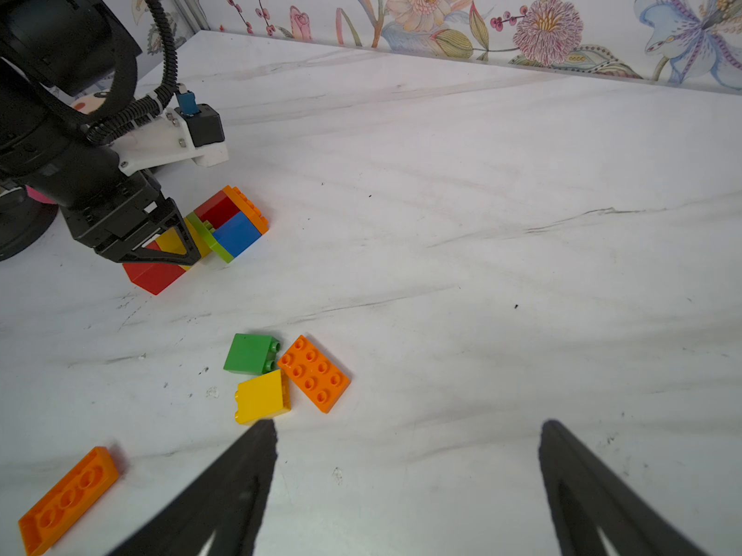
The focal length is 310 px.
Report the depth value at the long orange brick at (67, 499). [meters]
0.252
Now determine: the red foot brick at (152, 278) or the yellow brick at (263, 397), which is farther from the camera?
red foot brick
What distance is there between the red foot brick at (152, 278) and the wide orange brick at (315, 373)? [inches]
8.4
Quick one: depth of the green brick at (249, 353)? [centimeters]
28.5
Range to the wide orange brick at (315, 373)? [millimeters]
275
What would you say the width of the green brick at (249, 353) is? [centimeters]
4.3
